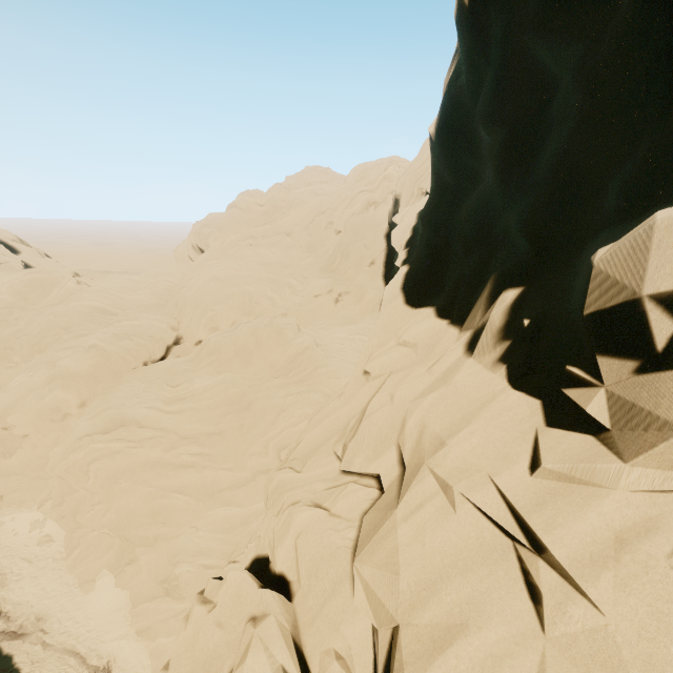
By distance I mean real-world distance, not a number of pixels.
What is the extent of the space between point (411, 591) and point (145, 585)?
23.3m

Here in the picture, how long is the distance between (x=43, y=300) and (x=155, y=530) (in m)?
29.0

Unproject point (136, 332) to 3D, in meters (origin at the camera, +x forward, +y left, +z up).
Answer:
(28.61, 17.03, 0.31)

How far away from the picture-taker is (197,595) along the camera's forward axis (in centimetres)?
711

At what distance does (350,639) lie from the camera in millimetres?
5055

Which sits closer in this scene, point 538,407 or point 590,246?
point 590,246

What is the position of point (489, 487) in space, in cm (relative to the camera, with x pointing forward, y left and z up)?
(412, -188, -185)

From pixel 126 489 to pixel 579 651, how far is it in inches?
931

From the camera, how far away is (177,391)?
24312mm

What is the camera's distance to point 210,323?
30641 mm

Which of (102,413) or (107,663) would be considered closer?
(107,663)

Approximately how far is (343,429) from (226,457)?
609 inches

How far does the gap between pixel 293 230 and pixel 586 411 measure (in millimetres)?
34933

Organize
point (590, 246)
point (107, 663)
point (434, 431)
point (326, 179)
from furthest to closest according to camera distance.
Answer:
point (326, 179)
point (107, 663)
point (434, 431)
point (590, 246)

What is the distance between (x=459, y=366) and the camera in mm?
6539

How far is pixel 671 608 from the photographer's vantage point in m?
2.57

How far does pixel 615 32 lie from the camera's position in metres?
3.29

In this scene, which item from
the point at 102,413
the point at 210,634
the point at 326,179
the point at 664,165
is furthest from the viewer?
the point at 326,179

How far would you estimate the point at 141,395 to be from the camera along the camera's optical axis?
23.7m

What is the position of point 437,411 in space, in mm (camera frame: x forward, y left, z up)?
(5762, -1738, -1287)

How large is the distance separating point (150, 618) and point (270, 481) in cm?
1819

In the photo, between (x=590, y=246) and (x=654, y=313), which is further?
(x=590, y=246)

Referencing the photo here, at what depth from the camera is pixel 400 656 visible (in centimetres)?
360
